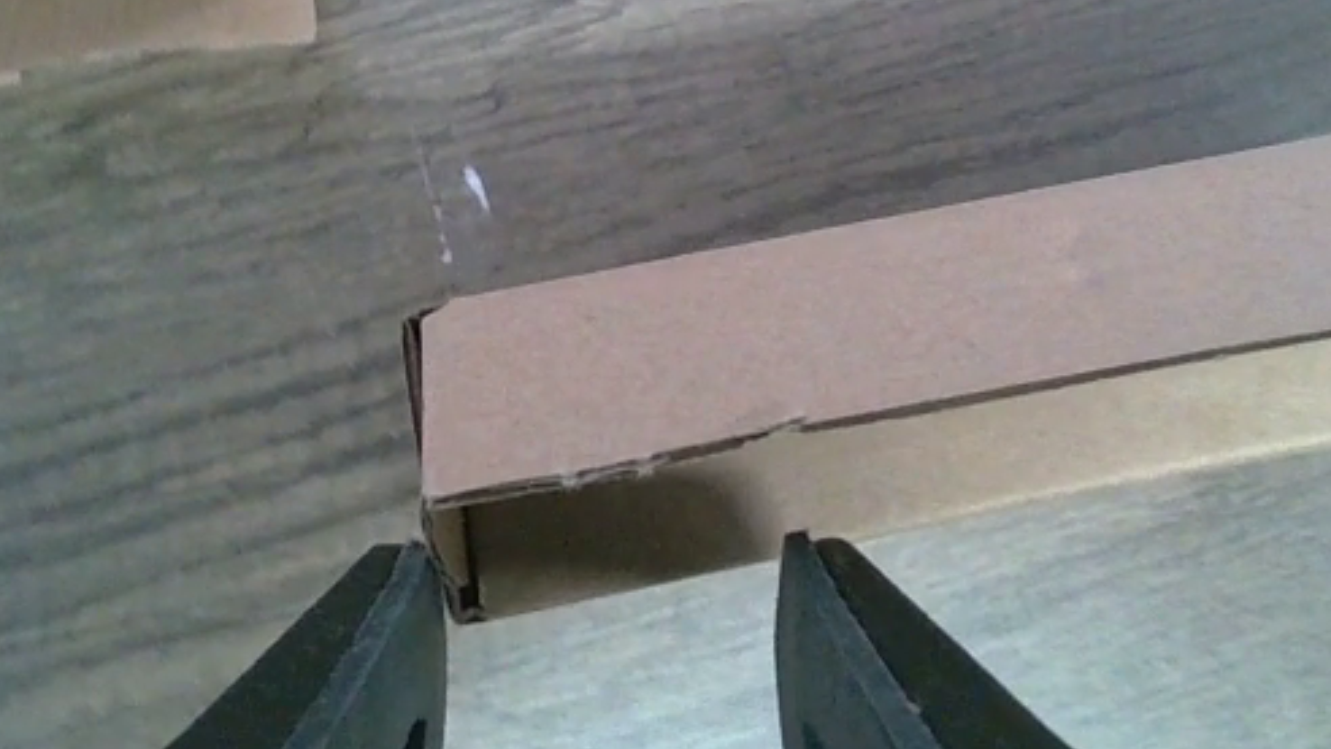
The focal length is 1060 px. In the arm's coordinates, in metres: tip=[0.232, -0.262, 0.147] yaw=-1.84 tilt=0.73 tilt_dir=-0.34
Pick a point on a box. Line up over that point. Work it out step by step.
Box: at (628, 425)
Going straight down, the gripper lands at: (612, 603)
Offset right in the picture ≈ 0.001 m
Offset up in the picture ≈ 0.016 m
Picture right, in the arm's axes = (cos(yaw), sin(yaw)) = (cos(-1.84), sin(-1.84)) = (-0.266, -0.964)
Picture up, in the arm's axes = (-sin(yaw), cos(yaw)) = (0.964, -0.266)
Move = offset right * picture right + offset up * picture up = 0.001 * (-0.266, -0.964) + 0.016 * (0.964, -0.266) = (0.015, -0.005) m
Goal = tip + move = (0.232, -0.262) + (0.015, -0.005) = (0.247, -0.267) m
Length of the move = sqrt(0.015^2 + (-0.005)^2) = 0.016 m
Already lined up (within 0.02 m)? 0.016 < 0.02, so yes
